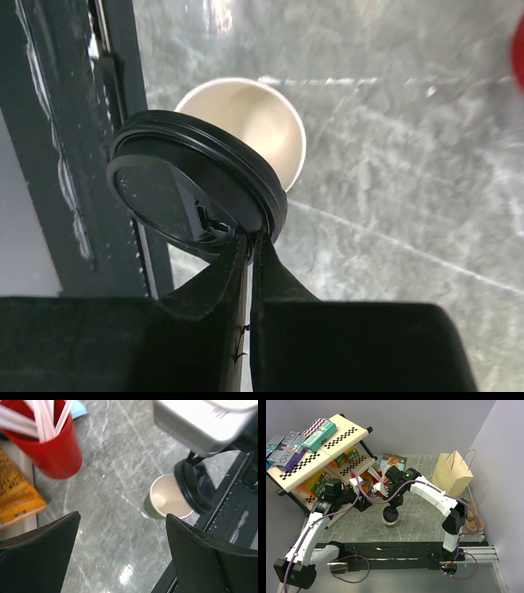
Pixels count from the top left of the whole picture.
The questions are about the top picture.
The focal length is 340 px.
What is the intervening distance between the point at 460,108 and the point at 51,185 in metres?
0.412

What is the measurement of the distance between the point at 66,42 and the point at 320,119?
24.4 cm

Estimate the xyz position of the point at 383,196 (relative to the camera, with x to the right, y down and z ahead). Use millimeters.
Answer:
(116, 1, 323)

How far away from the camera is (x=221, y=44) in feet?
0.955

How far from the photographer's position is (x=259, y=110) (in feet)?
1.011

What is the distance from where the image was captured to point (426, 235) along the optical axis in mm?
332

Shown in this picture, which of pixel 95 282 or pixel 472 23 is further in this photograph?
pixel 95 282

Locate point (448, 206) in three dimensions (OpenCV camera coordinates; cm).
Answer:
(17.7, 1.0, 31.7)

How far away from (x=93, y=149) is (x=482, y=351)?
1.573 feet

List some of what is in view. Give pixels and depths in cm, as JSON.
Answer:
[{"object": "black lid", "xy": [168, 193], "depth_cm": 14.7}]

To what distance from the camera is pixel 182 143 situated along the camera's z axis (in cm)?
13.3

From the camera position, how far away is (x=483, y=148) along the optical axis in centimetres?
29.2

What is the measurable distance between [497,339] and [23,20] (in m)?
0.576

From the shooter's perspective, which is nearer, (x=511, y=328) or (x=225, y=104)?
(x=225, y=104)

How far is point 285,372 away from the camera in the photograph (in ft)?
0.097

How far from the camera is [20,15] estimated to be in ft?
0.986

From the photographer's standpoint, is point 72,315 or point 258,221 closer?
point 72,315

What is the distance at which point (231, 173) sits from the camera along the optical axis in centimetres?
13.3
